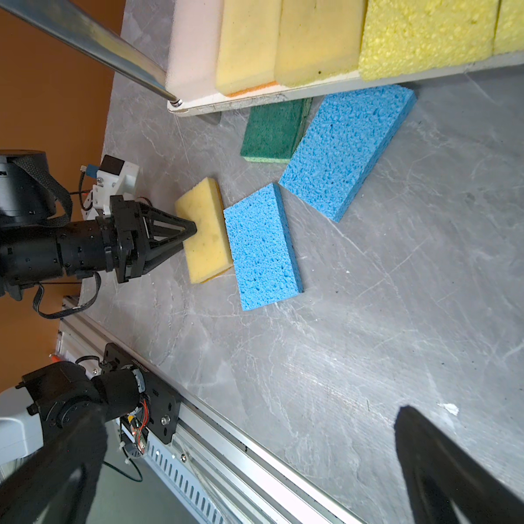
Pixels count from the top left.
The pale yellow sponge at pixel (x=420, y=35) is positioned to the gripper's right.
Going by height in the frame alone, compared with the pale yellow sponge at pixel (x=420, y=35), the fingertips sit lower.
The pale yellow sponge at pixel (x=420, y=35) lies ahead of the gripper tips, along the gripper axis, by 16.5cm.
